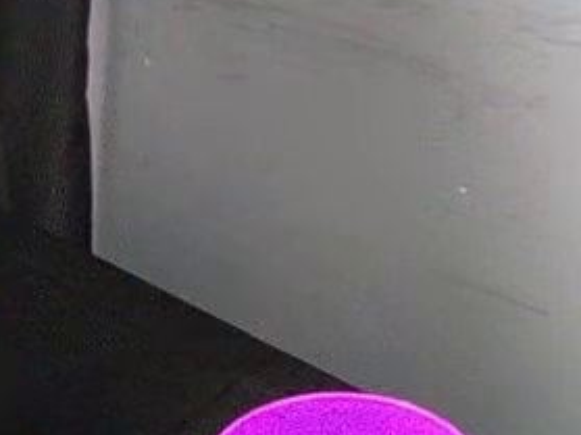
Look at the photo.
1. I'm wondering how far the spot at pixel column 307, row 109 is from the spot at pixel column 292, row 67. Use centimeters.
4.5cm
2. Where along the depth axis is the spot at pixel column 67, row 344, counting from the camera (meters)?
0.524m
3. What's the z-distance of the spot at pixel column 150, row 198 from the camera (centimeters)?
100.1cm
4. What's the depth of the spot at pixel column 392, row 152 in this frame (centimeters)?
79.5cm
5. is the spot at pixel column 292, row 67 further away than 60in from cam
no
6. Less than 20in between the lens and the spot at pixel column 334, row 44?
no
